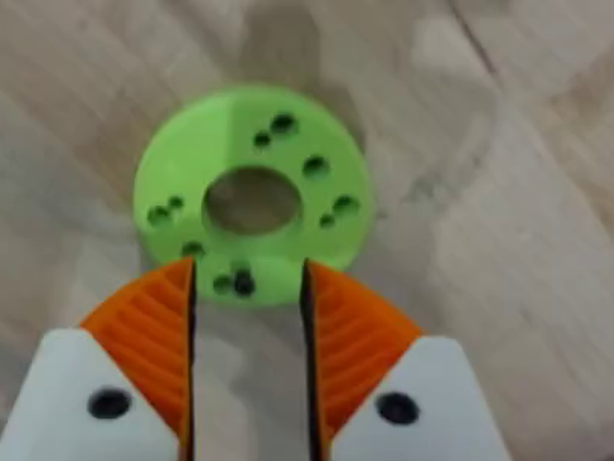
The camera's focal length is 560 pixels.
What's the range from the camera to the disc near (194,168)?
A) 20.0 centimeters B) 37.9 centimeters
A) 20.0 centimeters
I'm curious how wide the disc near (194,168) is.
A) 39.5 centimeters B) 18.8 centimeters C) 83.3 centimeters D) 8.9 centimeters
D) 8.9 centimeters
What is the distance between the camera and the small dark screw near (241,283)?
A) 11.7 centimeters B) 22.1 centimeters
B) 22.1 centimeters
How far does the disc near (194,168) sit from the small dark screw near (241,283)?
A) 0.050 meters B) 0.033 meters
A) 0.050 meters
